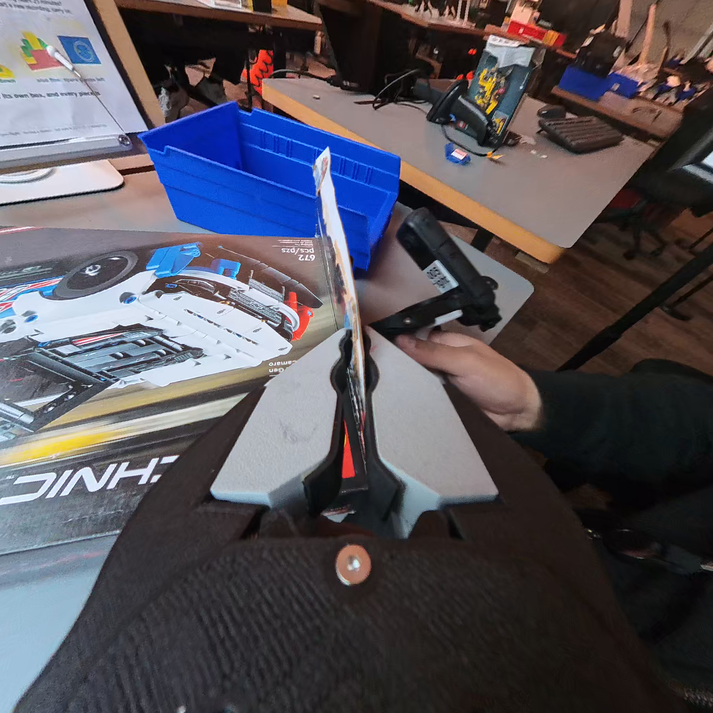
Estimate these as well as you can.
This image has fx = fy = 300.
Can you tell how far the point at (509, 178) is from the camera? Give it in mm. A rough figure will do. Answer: 609
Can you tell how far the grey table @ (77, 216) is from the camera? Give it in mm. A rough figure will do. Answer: 391
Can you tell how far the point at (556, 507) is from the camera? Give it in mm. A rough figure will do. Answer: 62
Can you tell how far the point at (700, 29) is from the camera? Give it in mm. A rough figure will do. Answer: 4335
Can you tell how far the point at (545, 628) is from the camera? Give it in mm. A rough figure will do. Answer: 43
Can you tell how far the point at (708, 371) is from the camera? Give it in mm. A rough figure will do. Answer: 1653
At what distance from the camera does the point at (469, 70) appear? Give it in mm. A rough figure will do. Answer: 3333
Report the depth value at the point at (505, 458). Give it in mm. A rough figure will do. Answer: 72
